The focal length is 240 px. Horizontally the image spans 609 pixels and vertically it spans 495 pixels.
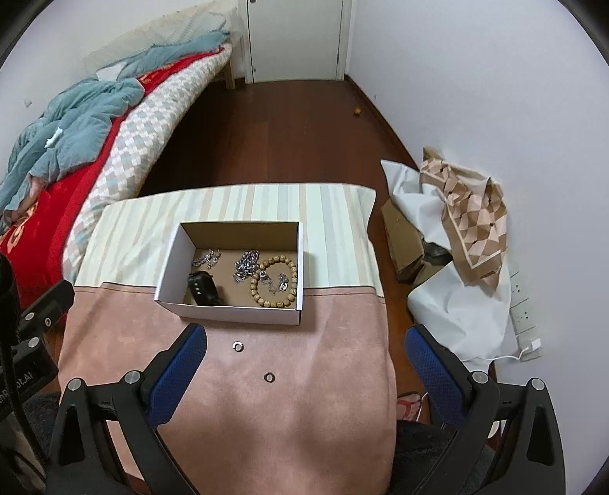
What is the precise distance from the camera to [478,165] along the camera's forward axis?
0.641 meters

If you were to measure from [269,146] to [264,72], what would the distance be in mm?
1221

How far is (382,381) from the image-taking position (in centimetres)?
27.2

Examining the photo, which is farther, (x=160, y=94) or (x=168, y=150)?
(x=168, y=150)

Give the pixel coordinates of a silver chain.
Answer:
(247, 265)

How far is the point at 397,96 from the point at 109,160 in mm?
1409

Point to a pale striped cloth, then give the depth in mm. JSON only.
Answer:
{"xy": [245, 203], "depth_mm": 425}

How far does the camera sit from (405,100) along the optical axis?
103.9 centimetres

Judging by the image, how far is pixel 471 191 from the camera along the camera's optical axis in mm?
602

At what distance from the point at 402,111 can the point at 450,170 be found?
62.6 centimetres

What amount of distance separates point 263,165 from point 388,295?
854mm

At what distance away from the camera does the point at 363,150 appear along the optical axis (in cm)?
126.0

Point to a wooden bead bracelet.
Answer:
(274, 283)

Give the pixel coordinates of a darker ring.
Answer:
(269,377)

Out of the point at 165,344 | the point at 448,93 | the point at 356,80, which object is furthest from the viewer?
the point at 356,80

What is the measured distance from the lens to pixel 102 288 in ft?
1.015

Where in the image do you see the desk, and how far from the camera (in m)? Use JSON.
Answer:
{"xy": [307, 421], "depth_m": 0.243}

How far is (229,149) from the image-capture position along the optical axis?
1239 mm

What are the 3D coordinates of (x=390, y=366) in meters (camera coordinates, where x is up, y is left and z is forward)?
(-0.179, -0.130, 0.314)

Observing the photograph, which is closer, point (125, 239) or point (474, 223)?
point (125, 239)

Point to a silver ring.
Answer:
(238, 346)

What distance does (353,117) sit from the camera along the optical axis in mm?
1483

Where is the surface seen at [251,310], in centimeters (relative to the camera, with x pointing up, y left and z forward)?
(-7.1, 5.9, 25.9)
